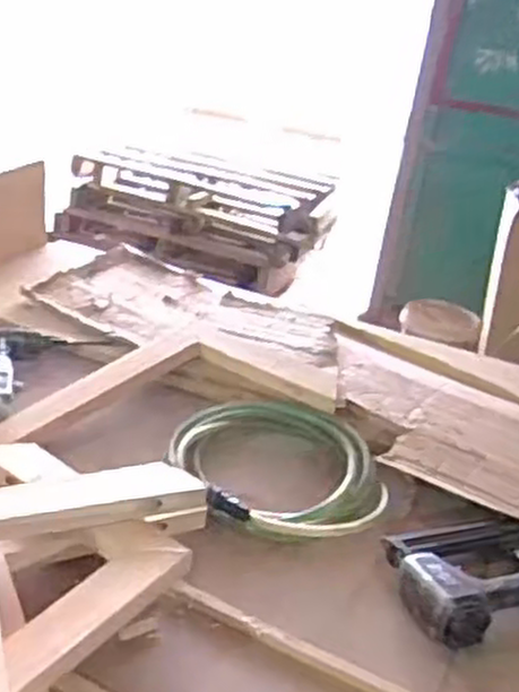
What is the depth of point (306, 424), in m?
1.166
